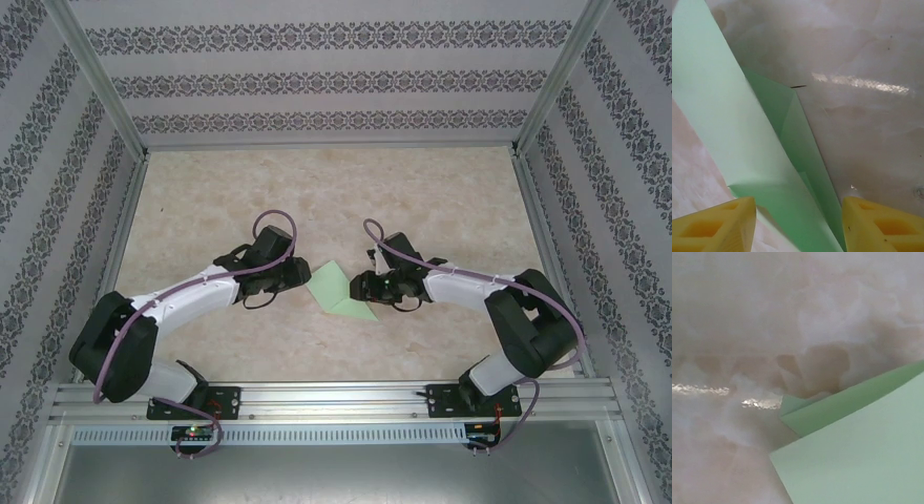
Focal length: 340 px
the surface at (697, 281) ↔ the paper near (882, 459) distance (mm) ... 110
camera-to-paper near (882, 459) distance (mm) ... 151
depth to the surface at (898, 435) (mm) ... 149
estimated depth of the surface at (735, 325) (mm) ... 150
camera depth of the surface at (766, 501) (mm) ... 157
